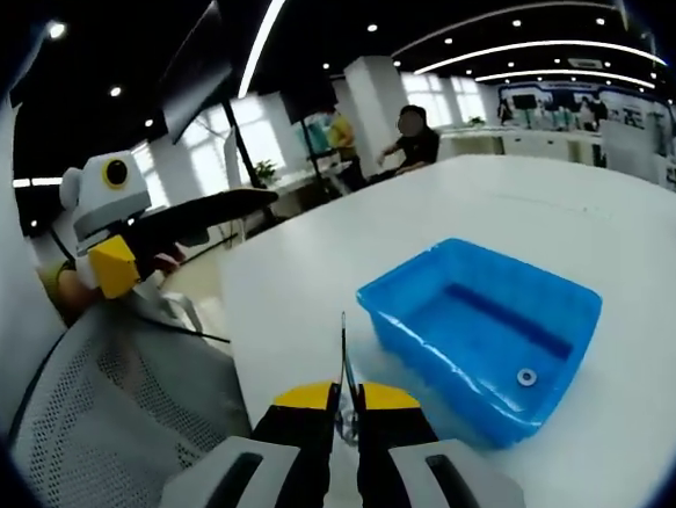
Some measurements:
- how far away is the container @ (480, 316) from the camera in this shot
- about 191 mm
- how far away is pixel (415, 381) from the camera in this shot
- about 162 mm
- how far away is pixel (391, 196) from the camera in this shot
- about 645 mm
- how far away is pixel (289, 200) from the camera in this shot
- about 2760 mm
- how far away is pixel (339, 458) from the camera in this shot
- about 121 mm
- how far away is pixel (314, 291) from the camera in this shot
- about 326 mm
